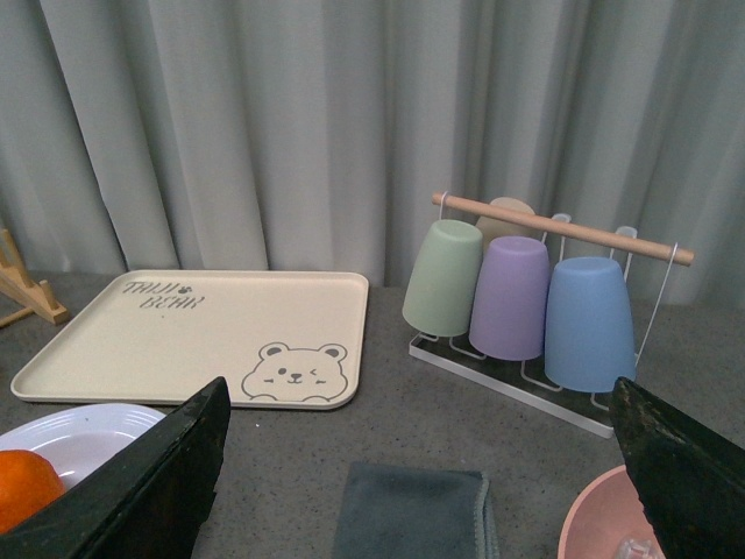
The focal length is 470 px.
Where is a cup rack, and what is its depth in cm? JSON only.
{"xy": [520, 381], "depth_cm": 49.2}
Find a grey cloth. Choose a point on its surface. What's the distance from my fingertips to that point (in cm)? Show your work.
Where the fingertips would meet: pixel (409, 389), depth ≈ 10.0 cm
Grey cloth: pixel (408, 512), depth ≈ 36.3 cm
Ahead = object depth − fingertip depth = 36.3 − 10.0 = 26.3 cm
Right of the fingertips ≈ 2.0 cm
Down from the fingertips ≈ 15.7 cm
Distance = √(ahead² + right² + down²) = √(26.3² + 2.0² + 15.7²) = 30.7 cm
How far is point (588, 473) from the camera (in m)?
0.402
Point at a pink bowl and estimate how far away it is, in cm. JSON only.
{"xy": [588, 530], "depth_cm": 28.4}
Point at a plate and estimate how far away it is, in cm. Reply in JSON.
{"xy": [78, 437], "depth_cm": 41.7}
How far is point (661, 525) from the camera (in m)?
0.084
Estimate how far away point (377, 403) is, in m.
0.479
